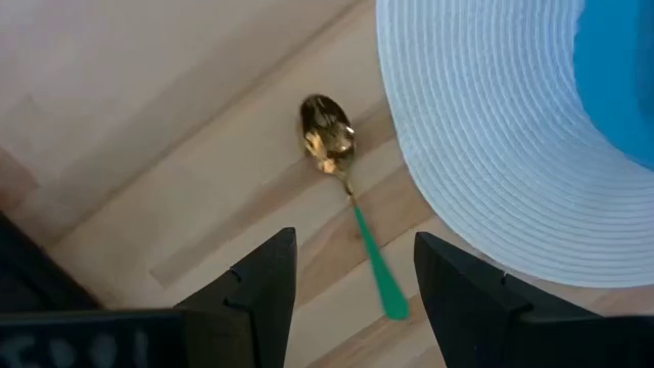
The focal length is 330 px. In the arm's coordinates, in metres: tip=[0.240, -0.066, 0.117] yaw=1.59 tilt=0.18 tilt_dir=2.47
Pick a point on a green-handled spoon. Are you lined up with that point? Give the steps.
Green-handled spoon: at (347, 190)
Where the gripper would land: (326, 180)
Error right in the image ≈ 0.014 m
Error up in the image ≈ -0.007 m
Image right, in the arm's axes = (cos(yaw), sin(yaw)) = (cos(1.59), sin(1.59)) = (-0.019, 1.000)
Image up, in the arm's axes = (-sin(yaw), cos(yaw)) = (-1.000, -0.019)
Move = error right × image right + error up × image up = 0.014 × (-0.019, 1.000) + (-0.007) × (-1.000, -0.019) = (0.007, 0.014) m
New position = tip + move = (0.240, -0.066) + (0.007, 0.014) = (0.247, -0.052) m
Length of the move = √(0.007² + 0.014²) = 0.016 m
Lined up (within 0.02 m)? 0.016 < 0.02, so yes
